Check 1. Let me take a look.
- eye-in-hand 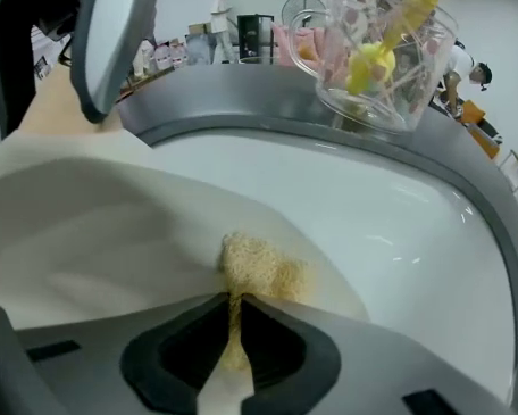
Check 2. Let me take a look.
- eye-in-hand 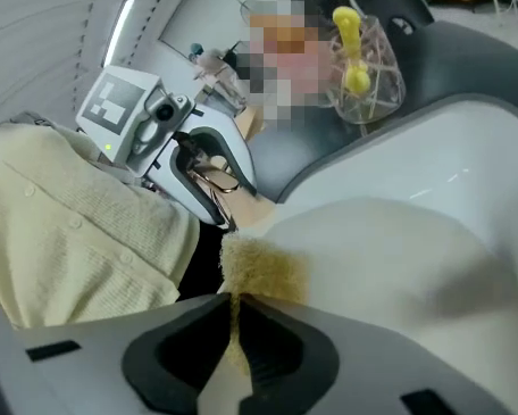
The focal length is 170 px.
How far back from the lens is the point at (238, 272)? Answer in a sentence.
The point at (238, 272) sits about 116 millimeters away.
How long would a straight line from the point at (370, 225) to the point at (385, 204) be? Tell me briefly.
Close to 32 millimeters.
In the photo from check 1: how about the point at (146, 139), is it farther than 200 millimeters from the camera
no
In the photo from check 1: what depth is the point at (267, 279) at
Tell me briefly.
Maybe 119 millimeters.
